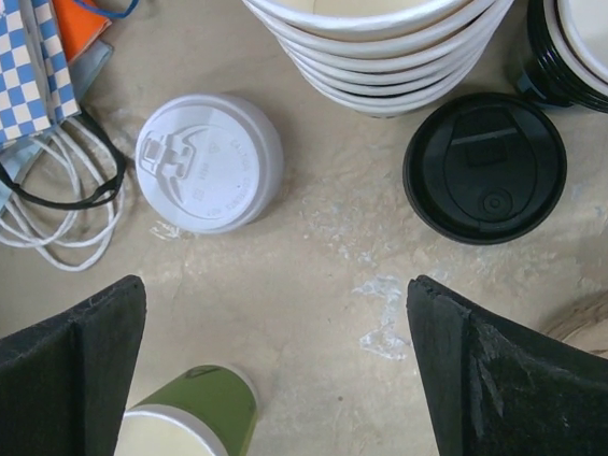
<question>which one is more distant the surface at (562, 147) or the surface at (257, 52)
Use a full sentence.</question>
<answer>Comparing the surface at (562, 147) with the surface at (257, 52), the object at greater depth is the surface at (257, 52).</answer>
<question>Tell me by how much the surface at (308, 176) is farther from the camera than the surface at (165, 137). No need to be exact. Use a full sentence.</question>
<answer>The surface at (308, 176) is farther from the camera than the surface at (165, 137) by 4 centimetres.</answer>
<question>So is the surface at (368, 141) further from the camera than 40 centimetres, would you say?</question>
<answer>No</answer>
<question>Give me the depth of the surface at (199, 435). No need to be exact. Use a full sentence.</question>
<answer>Judging by eye, the surface at (199, 435) is 23 centimetres from the camera.</answer>
